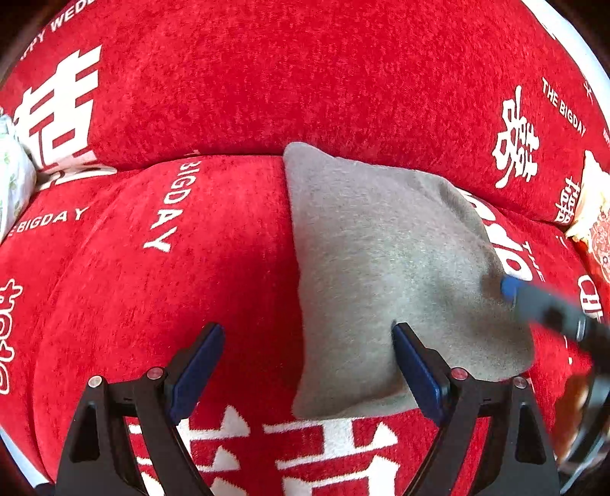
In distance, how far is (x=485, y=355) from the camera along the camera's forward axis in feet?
0.379

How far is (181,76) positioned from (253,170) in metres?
0.172

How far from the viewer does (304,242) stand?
0.156 metres

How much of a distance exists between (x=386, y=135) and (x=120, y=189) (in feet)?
1.362

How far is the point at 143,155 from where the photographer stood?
0.929ft

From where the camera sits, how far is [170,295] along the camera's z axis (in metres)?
0.166

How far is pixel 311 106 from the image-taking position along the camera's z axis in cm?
24.7

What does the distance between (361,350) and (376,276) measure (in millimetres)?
40

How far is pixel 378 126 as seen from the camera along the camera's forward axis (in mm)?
268

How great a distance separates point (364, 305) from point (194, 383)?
85mm

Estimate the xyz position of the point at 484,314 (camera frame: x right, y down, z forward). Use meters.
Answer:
(0.124, 0.038, 0.128)

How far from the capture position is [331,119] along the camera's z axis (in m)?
0.263

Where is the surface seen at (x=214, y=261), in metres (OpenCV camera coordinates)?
(-0.079, 0.001, 0.193)

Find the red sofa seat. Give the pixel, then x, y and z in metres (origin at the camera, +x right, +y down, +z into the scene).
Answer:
(172, 298), at (-0.108, 0.030, 0.165)

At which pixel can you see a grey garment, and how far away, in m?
(400, 267), 0.129 m

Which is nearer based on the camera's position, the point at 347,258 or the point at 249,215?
the point at 347,258

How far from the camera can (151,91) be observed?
0.662 ft

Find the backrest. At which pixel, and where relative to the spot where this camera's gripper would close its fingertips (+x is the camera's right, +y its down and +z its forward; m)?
(305, 76), offset (-0.001, -0.250, 0.085)

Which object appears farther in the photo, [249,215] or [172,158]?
[172,158]

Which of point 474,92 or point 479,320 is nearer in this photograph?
point 479,320
